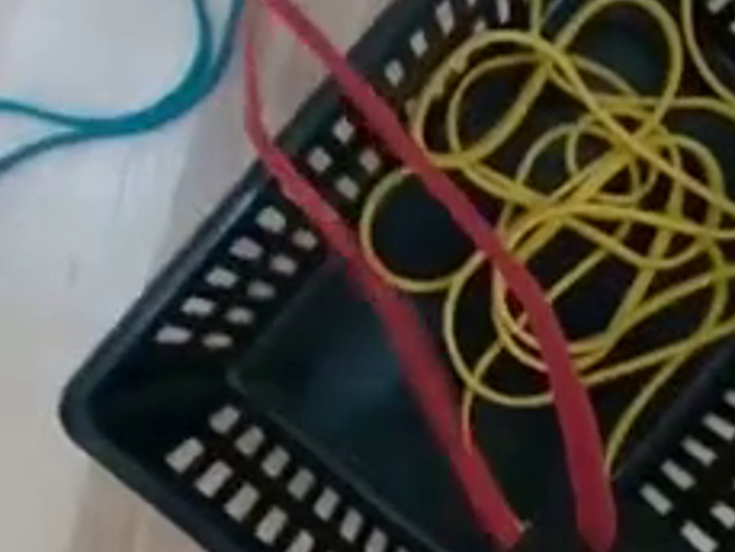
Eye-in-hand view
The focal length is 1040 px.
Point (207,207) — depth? approx. 23.5 cm
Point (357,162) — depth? approx. 21.4 cm
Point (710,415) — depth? approx. 21.5 cm
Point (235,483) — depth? approx. 19.8 cm
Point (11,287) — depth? approx. 23.8 cm
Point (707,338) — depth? approx. 22.0 cm
